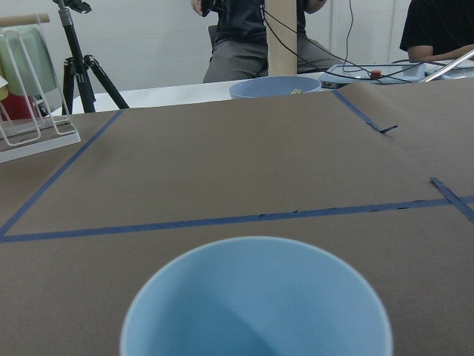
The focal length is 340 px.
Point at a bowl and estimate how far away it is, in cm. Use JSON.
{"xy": [285, 84], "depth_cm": 81.7}
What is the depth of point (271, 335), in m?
0.179
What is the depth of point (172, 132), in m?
0.518
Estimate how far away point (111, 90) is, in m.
0.836
